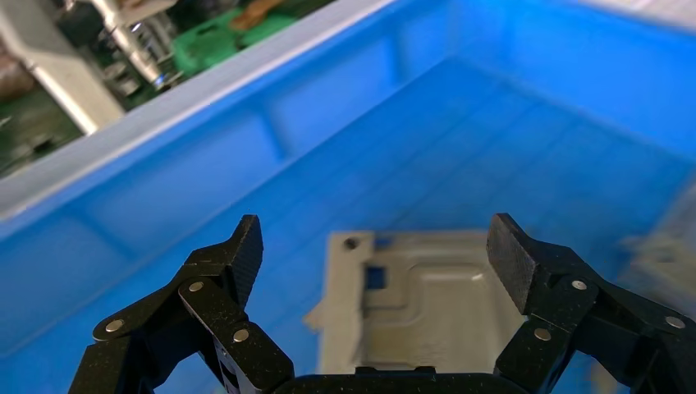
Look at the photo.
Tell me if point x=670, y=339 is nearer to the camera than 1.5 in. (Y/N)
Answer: N
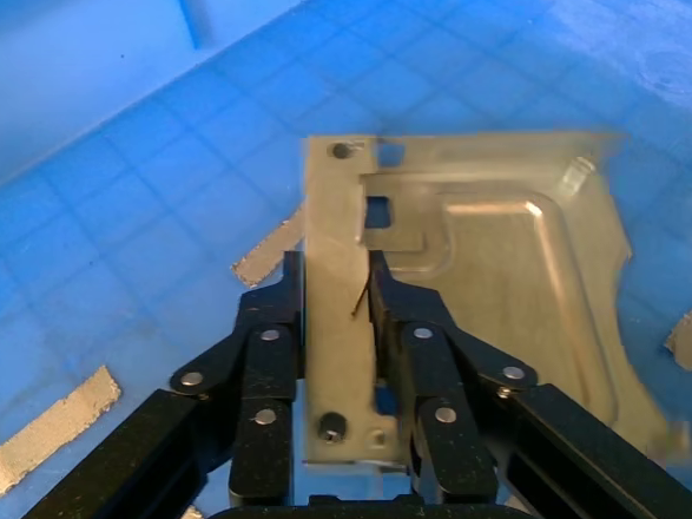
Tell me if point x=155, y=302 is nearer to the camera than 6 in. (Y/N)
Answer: N
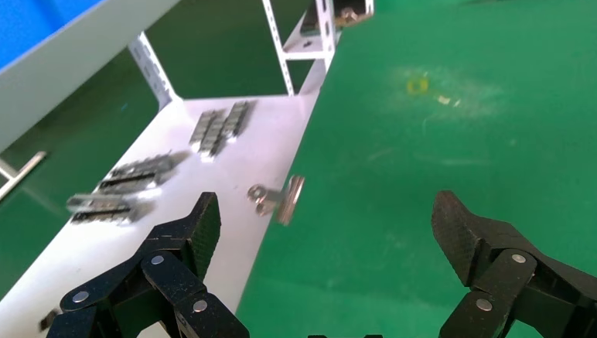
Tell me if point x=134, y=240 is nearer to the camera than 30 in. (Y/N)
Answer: Y
